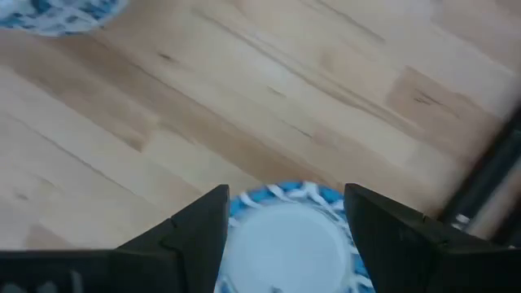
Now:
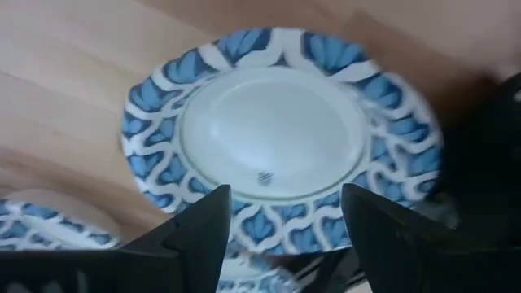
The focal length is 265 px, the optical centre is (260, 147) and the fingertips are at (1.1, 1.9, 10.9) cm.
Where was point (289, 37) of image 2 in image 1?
[310, 186]
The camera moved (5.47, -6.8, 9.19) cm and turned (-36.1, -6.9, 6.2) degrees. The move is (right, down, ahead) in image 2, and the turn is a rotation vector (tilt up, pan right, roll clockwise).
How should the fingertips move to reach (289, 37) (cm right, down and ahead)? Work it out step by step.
In image 1: (310, 186)
Lens distortion: small
Without the rotation = (310, 186) rotated by (36.1, 6.9, -6.2) degrees = (348, -3)
Parallax in x = 348 − 289 = 59 px
Pixels from centre = 348 − 260 = 88 px
Depth = (focal length × move right − pixels from centre × move ahead) / parallax = (265 × 5.47 − 88 × 9.19) / 59 = (1449.55 − 808.72) / 59 = 640.83 / 59 = 10.9 cm
Right of the camera = (x − centre x) × depth / focal length = (289 − 260) × 10.9 / 265 = 1.2 cm
Down from the camera = (y − centre y) × depth / focal length = (37 − 147) × 10.9 / 265 = -4.5 cm
Offset = (right, down, depth) − fingertips = (1.2, -4.5, 10.9) − (1.1, 1.9, 10.9) = (0.1, -6.4, 0.0) cm
Between the fingers? no
